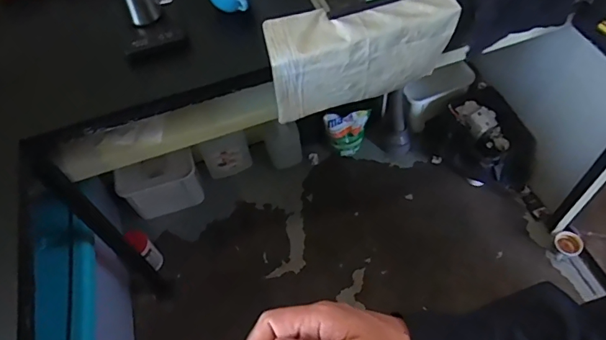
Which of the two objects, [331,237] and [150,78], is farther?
[331,237]

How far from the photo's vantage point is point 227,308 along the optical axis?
1591 millimetres

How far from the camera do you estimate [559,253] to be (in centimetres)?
158.7

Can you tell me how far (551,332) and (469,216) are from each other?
1.437m

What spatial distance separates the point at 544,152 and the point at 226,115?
3.809 feet

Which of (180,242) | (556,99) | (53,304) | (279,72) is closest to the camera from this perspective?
(279,72)

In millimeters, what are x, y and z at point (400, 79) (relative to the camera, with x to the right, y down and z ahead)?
(219, -204, 1031)

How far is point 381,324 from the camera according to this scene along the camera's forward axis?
34.1 centimetres

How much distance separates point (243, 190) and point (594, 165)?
4.029 feet

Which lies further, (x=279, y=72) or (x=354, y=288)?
(x=354, y=288)

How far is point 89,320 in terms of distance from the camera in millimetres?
1193

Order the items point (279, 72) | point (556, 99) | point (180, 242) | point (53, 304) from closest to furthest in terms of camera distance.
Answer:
point (279, 72) → point (53, 304) → point (556, 99) → point (180, 242)

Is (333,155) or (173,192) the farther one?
(333,155)

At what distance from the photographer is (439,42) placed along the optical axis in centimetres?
100.5

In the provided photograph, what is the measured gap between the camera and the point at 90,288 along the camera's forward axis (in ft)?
4.048

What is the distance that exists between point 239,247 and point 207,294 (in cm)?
19.8

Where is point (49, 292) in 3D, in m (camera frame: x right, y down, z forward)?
(-0.627, 0.303, 1.130)

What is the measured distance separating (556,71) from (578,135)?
8.89 inches

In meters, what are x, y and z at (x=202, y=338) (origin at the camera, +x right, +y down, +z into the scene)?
(-0.339, 0.567, 1.539)

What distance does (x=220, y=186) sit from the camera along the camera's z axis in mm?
1856

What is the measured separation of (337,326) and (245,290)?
52.47 inches

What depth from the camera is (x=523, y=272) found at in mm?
1585

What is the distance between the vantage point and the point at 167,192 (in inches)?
65.57
